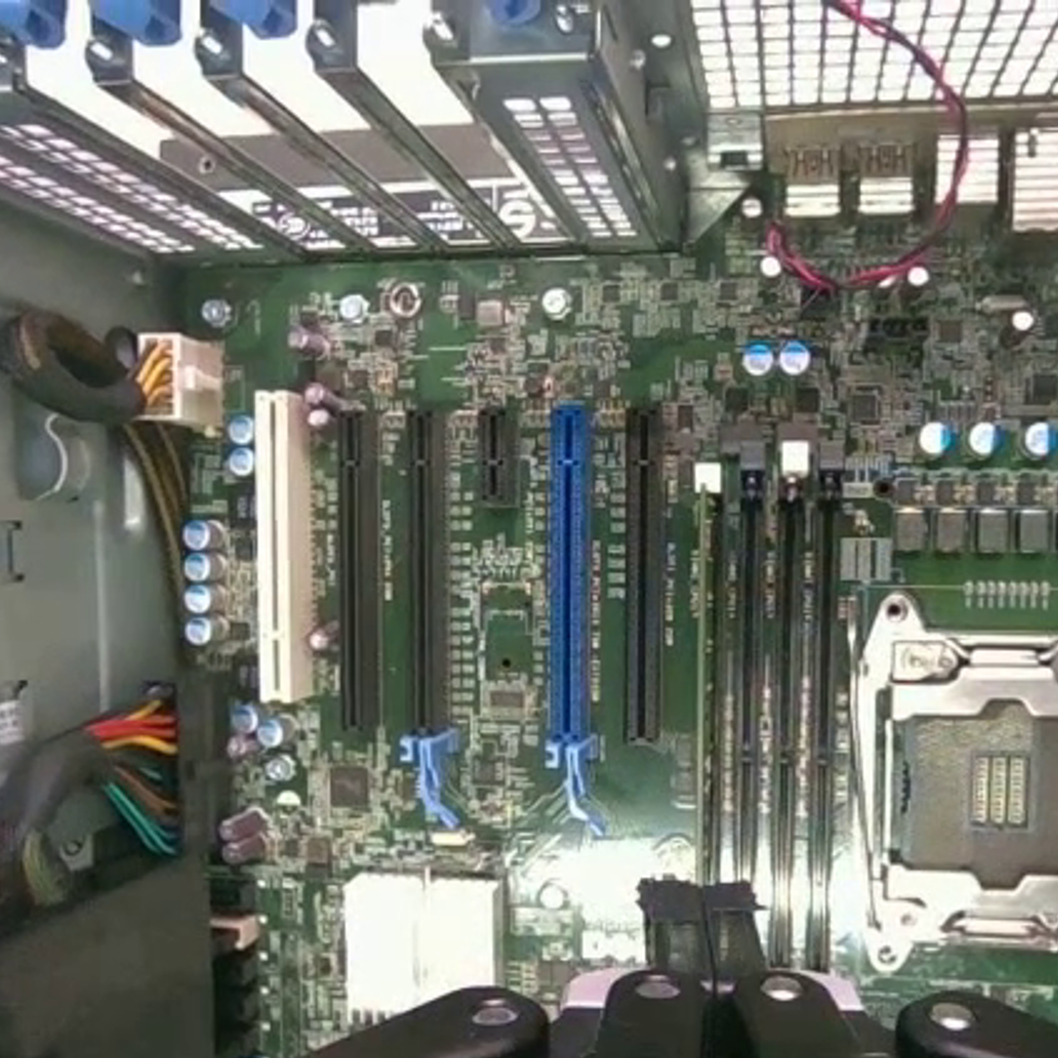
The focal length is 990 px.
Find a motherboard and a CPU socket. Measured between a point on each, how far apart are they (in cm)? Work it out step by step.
Motherboard: pixel (929, 606), depth ≈ 26.3 cm
CPU socket: pixel (1001, 744), depth ≈ 26.0 cm
Offset in the image plane ≈ 4.1 cm
Depth offset = 26.3 − 26.0 = 0.3 cm
Total distance = √(offset in the image plane² + depth offset²) = √(4.1² + 0.3²) = 4.1 cm
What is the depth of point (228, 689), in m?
0.287
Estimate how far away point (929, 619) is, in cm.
26.3
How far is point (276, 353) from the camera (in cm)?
28.2
